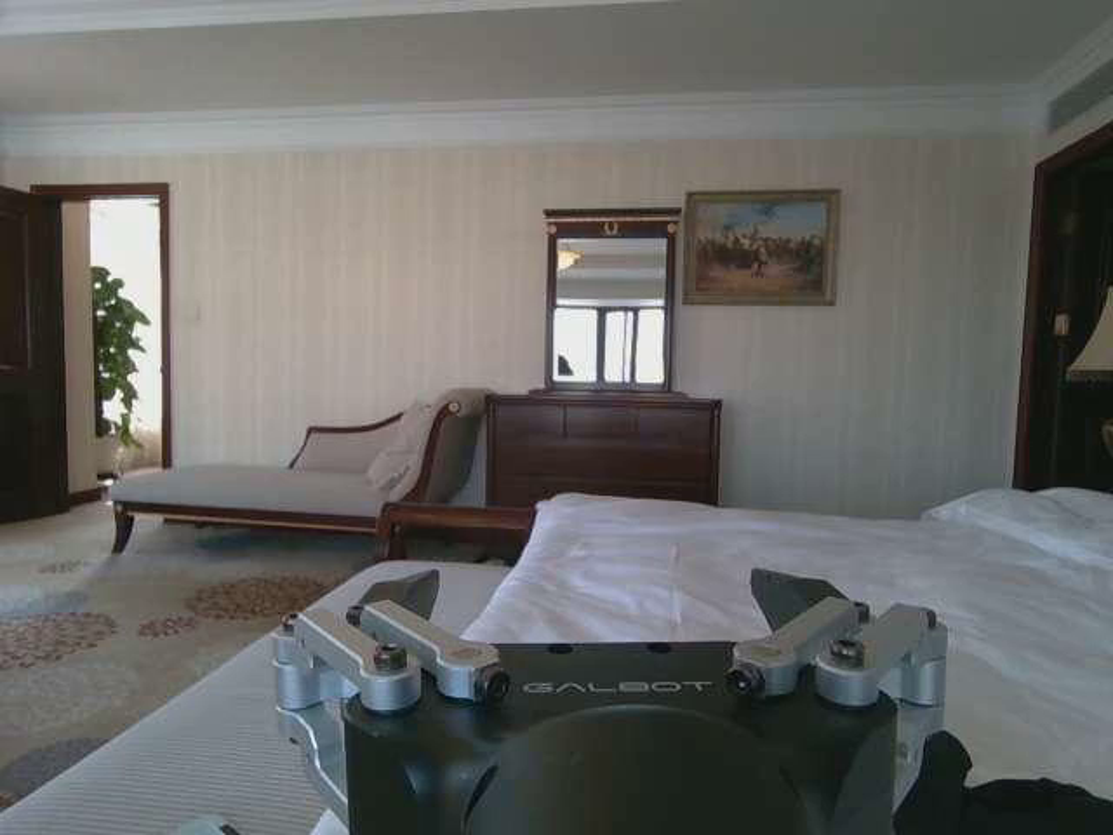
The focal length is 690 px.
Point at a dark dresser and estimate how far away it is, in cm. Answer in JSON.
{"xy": [593, 442], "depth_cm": 335.2}
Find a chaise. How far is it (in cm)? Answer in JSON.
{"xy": [411, 456], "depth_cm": 332.1}
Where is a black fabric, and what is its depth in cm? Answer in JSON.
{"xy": [941, 808], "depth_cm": 45.6}
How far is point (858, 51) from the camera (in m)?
3.101
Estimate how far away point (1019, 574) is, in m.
1.214
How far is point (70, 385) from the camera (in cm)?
440.6
